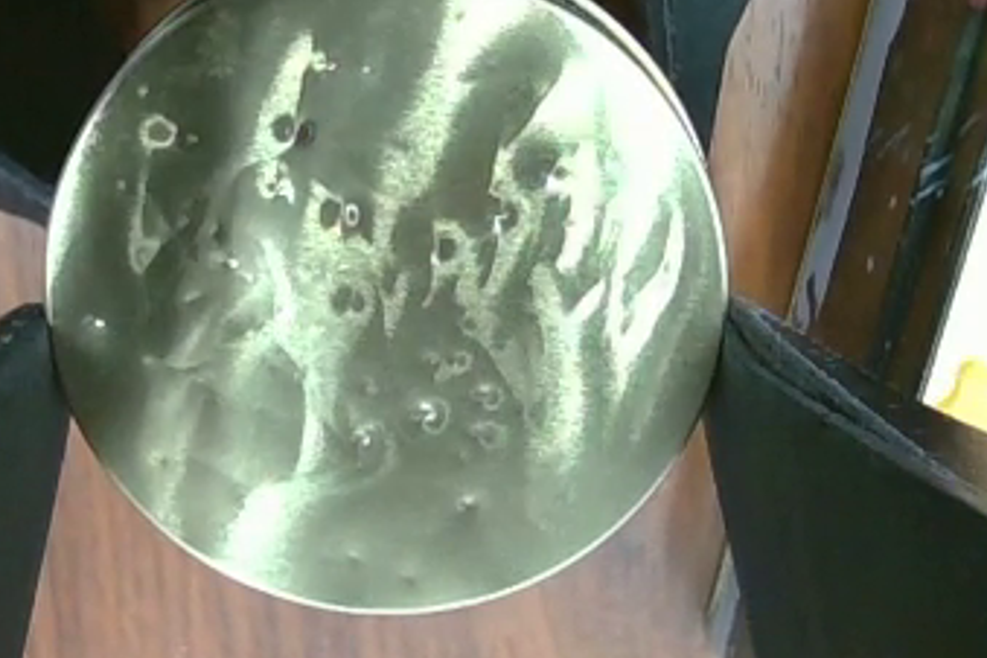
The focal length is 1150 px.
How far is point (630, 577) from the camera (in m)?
0.215
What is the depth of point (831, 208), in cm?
18.8
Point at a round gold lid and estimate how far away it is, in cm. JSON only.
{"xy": [388, 272], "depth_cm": 13.3}
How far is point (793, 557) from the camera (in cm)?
11.4
